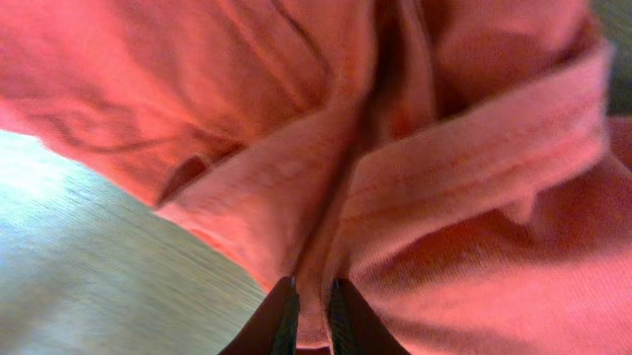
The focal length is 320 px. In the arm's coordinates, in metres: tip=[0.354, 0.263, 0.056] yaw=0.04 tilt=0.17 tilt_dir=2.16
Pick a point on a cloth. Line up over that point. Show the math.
Cloth: pixel (380, 129)
Where the gripper would land: (320, 243)
Error right in the picture: about 0.021 m
Error up in the picture: about 0.044 m
Picture right, in the arm's axes = (cos(yaw), sin(yaw)) = (cos(0.04), sin(0.04)) = (0.999, 0.040)
Picture up, in the arm's axes = (-sin(yaw), cos(yaw)) = (-0.040, 0.999)
Move = error right * picture right + error up * picture up = 0.021 * (0.999, 0.040) + 0.044 * (-0.040, 0.999) = (0.019, 0.045) m
Goal = tip + move = (0.354, 0.263) + (0.019, 0.045) = (0.373, 0.308) m
Length of the move = sqrt(0.019^2 + 0.045^2) = 0.049 m
Lined up before the move (within 0.02 m)? 0.049 >= 0.02, so no
